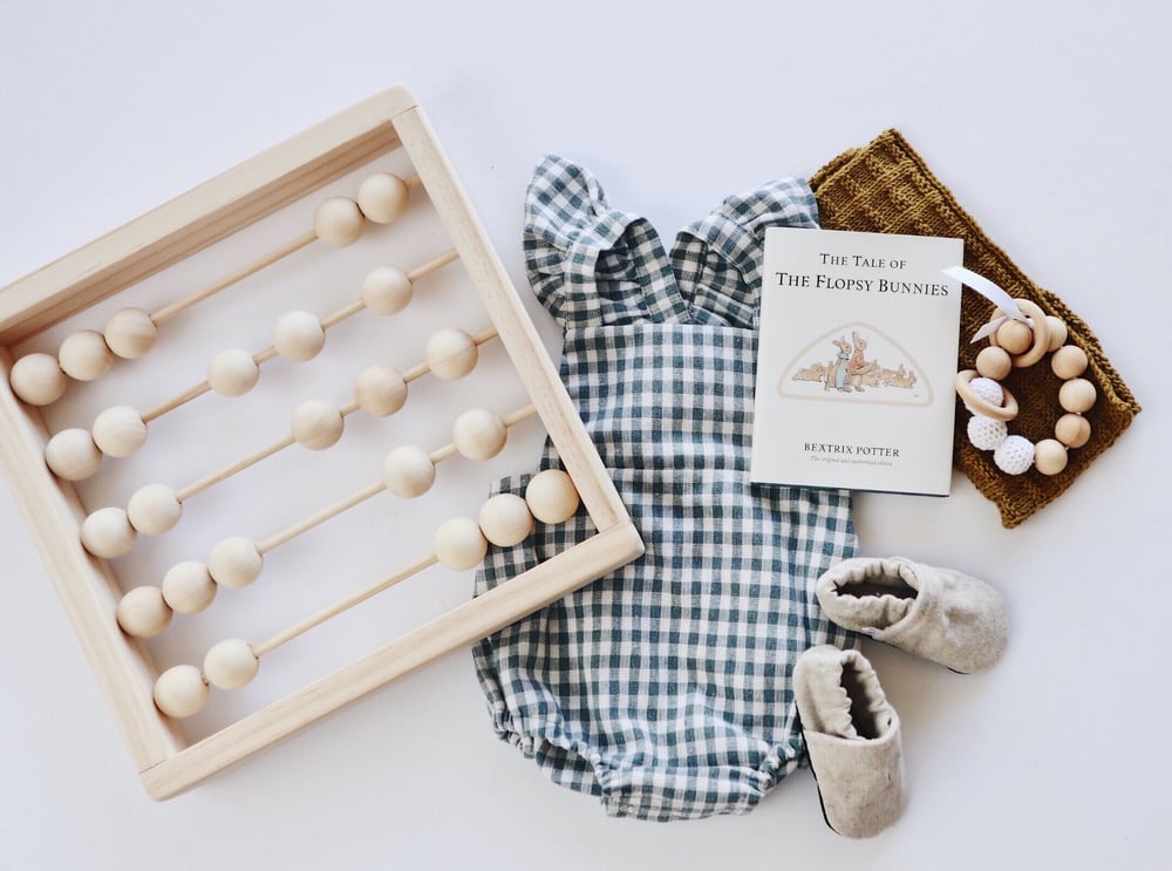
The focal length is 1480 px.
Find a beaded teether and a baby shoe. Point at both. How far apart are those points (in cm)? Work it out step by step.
Beaded teether: at (1004, 405), depth ≈ 83.1 cm
Baby shoe: at (918, 608), depth ≈ 80.3 cm
Offset across the image ≈ 12.4 cm
Depth offset = 83.1 - 80.3 = 2.8 cm
Straight-line distance = √(offset across the image² + depth offset²) = √(12.4² + 2.8²) = 12.7 cm
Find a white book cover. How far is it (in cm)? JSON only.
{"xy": [856, 361], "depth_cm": 84.6}
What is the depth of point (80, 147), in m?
0.874
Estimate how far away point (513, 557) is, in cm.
83.7
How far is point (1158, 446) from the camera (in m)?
0.846
